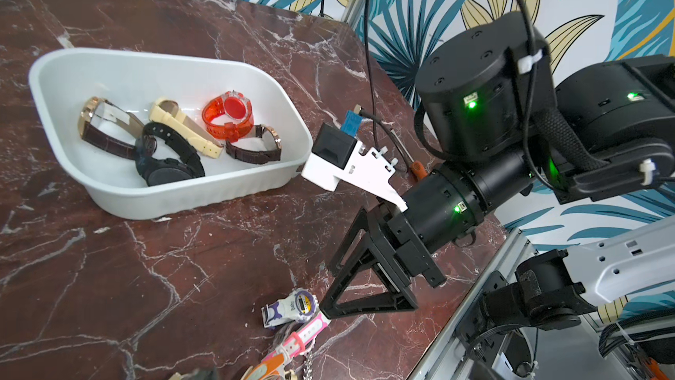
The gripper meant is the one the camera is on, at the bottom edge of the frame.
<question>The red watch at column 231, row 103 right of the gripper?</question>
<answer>No</answer>
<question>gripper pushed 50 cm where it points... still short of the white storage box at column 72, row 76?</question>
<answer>No</answer>
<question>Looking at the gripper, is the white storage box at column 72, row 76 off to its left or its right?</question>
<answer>Left</answer>
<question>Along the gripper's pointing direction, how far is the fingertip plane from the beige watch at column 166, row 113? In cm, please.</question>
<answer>About 25.6 cm</answer>
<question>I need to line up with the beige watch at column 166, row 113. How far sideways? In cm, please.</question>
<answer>Left by 20.0 cm</answer>
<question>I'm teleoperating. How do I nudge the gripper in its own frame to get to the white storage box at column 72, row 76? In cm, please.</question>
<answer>Left by 26.0 cm, up by 9.7 cm and forward by 22.4 cm</answer>
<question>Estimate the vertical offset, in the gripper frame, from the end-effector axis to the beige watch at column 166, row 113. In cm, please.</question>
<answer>Up by 6.3 cm</answer>
